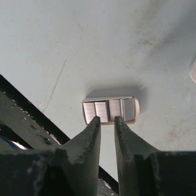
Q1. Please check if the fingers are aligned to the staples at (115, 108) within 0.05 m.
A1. yes

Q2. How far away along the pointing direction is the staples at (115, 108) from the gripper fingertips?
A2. 2.9 cm

